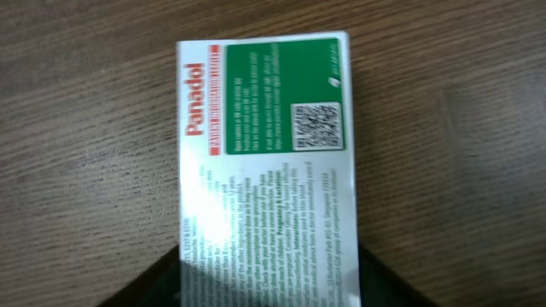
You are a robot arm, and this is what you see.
Say which is more distant from the camera: the surface at <136, 110> or the surface at <241, 75>. Answer: The surface at <136, 110>.
Where along the depth axis is the surface at <391, 87>, counting from the camera, in metres? No need to be exact. Answer: 0.11 meters.
In this image, which is closer: the surface at <505, 194> or the surface at <335, 253>? Answer: The surface at <335, 253>.
Please determine how far apart the surface at <136, 110> and the surface at <331, 40> are. (in metres) No need to be exact. Answer: 0.08 meters.
Which is closest to the camera between the surface at <368, 245> and the surface at <331, 40>? Answer: The surface at <331, 40>.
Checking: how far is the surface at <391, 87> from the surface at <505, 194>, in metres? No need to be exact. Answer: 0.06 meters.
How far is it from the surface at <241, 75> over to the surface at <335, 253>, in metres? No need to be exact. Answer: 0.05 meters.
